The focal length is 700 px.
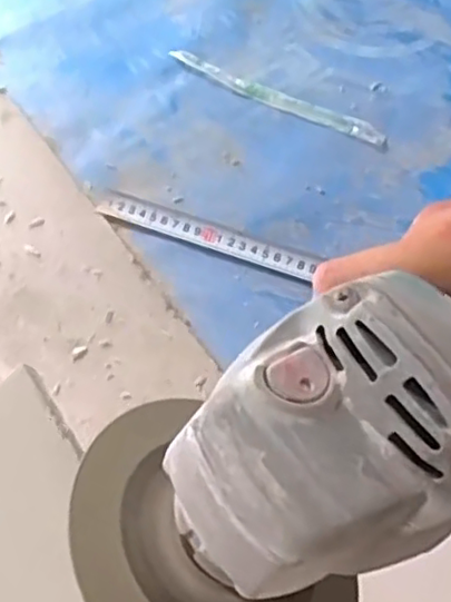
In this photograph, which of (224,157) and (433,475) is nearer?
(433,475)

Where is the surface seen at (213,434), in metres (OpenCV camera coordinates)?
(-0.003, 0.035, 0.189)

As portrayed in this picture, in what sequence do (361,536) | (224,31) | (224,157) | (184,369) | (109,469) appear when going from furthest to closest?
1. (224,31)
2. (224,157)
3. (184,369)
4. (109,469)
5. (361,536)

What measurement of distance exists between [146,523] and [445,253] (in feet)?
0.419

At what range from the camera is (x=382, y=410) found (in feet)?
0.643

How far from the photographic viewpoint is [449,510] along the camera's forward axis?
19.3 centimetres

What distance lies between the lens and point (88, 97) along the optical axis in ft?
2.143

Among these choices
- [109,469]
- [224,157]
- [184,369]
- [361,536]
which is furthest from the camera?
[224,157]

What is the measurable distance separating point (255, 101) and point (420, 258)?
45.7 cm

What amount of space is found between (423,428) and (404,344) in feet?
0.073

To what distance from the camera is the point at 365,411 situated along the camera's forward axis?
19.9 cm

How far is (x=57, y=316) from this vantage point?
1.772 feet

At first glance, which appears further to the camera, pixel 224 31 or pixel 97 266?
pixel 224 31

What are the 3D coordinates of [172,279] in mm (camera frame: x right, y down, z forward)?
(-43, -18, 561)

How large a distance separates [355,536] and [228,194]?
1.474 ft

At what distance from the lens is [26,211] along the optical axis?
58.8 cm

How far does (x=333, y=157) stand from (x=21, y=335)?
31.1 cm

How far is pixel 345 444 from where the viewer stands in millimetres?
194

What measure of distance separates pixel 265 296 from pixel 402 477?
36.6 centimetres

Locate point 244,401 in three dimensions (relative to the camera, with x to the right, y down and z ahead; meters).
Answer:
(0.005, 0.027, 0.195)

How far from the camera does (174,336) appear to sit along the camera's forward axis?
0.530 m

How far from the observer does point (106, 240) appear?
575 millimetres

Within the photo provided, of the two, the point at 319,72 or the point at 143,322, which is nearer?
the point at 143,322
